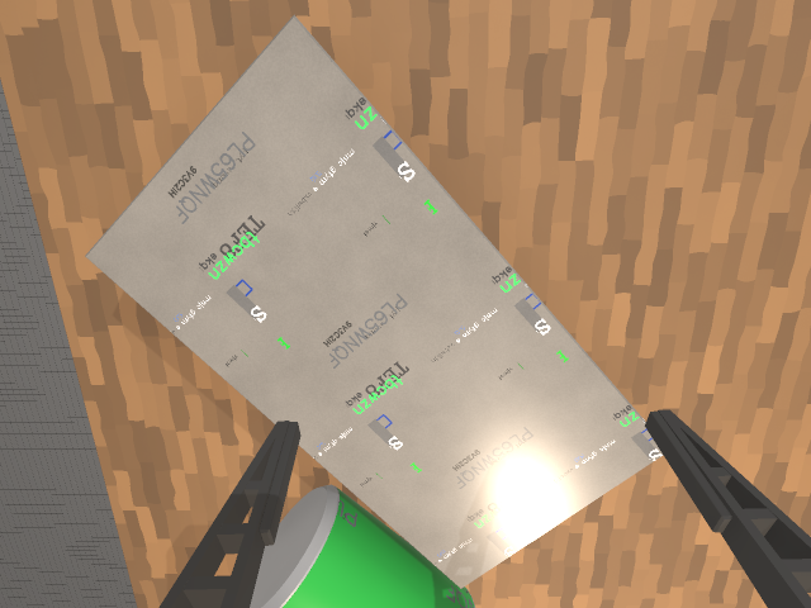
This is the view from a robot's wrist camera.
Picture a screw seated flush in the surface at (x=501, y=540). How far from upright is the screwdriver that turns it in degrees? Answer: 0 deg
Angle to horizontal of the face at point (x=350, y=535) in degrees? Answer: 78 deg
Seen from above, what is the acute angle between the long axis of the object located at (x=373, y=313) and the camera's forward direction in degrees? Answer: 46 deg
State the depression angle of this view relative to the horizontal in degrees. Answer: 73 deg
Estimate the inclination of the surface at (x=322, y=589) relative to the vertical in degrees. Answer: 53 deg
